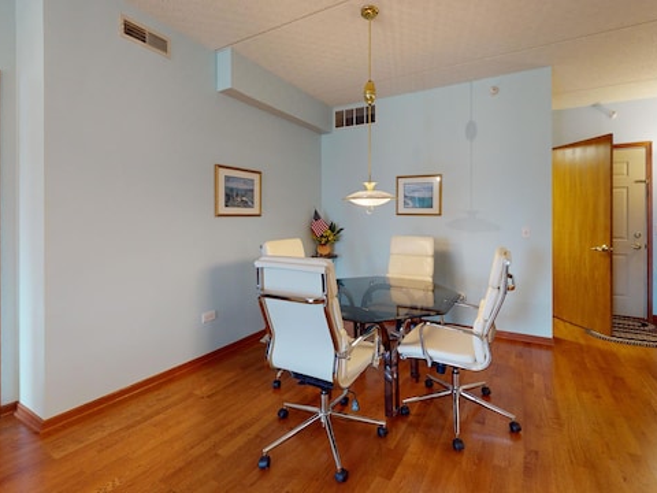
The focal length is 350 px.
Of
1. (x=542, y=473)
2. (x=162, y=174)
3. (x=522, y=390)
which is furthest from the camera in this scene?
(x=162, y=174)

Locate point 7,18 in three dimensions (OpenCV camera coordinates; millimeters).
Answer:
(-2003, -1443, 2490)

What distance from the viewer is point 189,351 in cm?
324

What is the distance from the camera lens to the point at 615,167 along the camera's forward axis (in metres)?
4.22

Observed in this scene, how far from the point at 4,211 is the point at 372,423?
2696 mm

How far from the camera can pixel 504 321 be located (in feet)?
12.2

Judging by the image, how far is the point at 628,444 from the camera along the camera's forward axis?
1828 mm

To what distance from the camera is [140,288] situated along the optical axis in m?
2.87

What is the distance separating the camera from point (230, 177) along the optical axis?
3604 millimetres

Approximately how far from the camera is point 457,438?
1.94 meters

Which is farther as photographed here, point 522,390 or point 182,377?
point 182,377

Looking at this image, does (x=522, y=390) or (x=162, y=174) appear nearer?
(x=522, y=390)

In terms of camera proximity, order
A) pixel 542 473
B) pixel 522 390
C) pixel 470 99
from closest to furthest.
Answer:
pixel 542 473 < pixel 522 390 < pixel 470 99

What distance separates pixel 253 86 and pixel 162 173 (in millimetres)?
1301

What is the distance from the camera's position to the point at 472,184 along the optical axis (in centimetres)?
384

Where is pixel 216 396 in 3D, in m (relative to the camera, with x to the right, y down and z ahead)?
(-0.81, 1.11, 2.74)

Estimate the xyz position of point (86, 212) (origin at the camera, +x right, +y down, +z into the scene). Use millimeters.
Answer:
(-1580, -223, 2554)

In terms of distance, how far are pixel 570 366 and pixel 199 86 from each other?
412cm

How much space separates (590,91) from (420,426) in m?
4.20

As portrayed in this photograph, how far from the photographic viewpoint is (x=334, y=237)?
185 inches

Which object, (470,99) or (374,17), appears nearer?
(374,17)

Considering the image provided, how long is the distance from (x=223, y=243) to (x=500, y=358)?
288 centimetres

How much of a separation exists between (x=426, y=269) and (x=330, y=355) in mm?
1856
